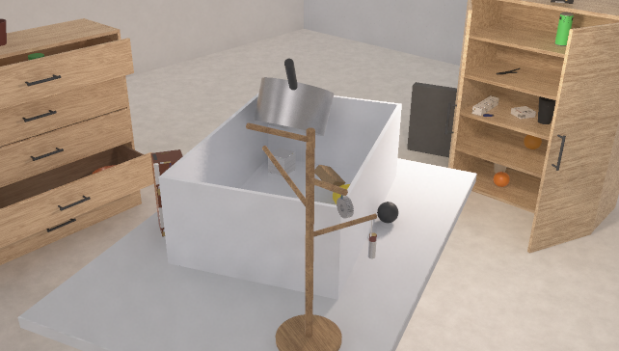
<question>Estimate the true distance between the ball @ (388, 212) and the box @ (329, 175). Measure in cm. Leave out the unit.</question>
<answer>18</answer>
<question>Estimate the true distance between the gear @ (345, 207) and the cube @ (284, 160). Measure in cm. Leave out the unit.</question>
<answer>84</answer>
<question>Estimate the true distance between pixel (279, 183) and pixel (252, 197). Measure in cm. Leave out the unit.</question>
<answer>50</answer>
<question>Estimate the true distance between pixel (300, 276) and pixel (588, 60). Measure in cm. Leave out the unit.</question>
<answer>156</answer>
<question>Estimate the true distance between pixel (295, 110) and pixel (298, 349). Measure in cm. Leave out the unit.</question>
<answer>66</answer>
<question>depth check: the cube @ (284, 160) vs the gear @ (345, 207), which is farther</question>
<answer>cube</answer>
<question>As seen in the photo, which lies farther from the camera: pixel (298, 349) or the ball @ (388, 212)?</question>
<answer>ball @ (388, 212)</answer>
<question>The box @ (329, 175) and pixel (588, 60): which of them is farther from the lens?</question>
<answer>pixel (588, 60)</answer>
